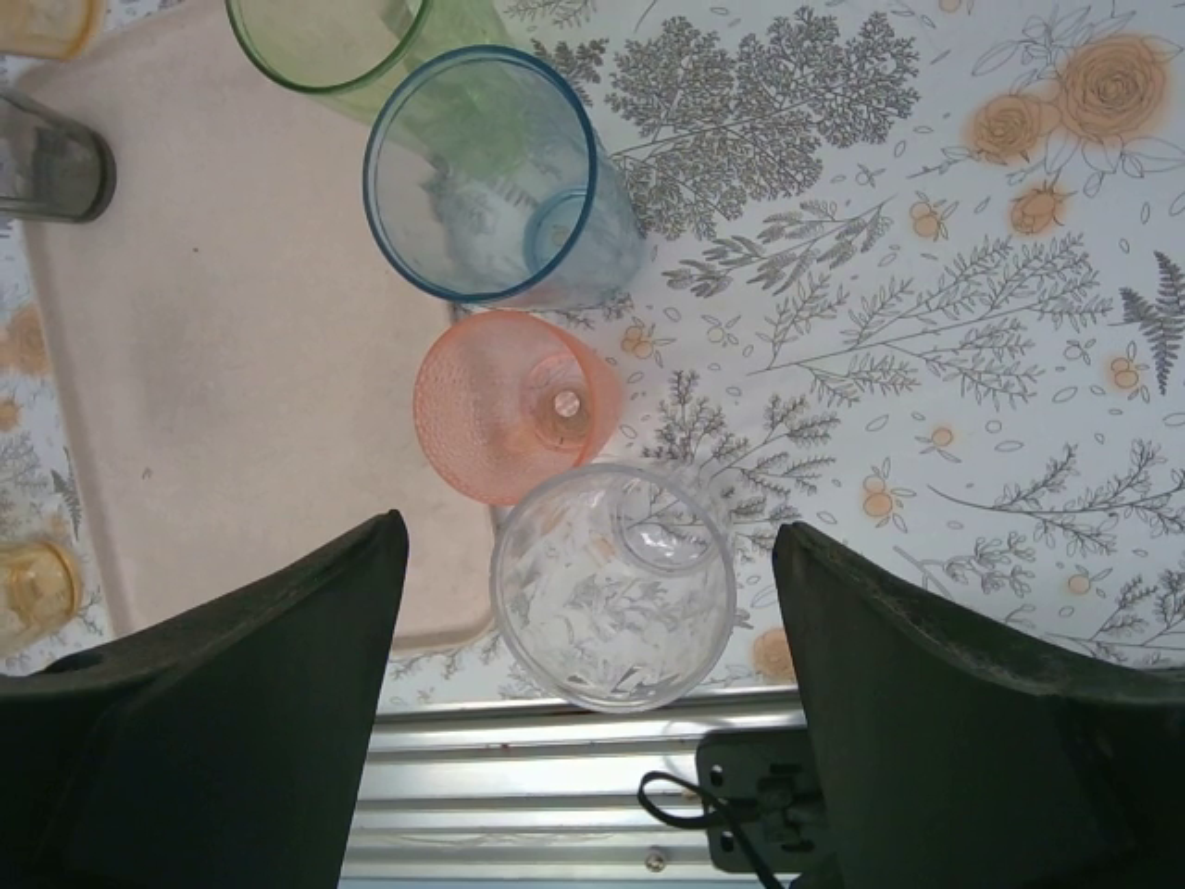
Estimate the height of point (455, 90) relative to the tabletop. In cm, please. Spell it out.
thirteen centimetres
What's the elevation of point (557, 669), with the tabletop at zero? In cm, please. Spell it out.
fourteen centimetres
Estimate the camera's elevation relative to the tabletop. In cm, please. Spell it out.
thirty-seven centimetres
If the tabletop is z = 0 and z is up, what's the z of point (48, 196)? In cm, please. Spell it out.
four centimetres
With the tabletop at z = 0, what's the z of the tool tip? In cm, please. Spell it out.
twenty-two centimetres
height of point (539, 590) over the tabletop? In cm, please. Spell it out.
twelve centimetres
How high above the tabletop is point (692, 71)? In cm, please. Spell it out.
zero centimetres
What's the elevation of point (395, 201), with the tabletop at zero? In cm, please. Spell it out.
thirteen centimetres
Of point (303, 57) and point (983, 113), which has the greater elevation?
point (303, 57)
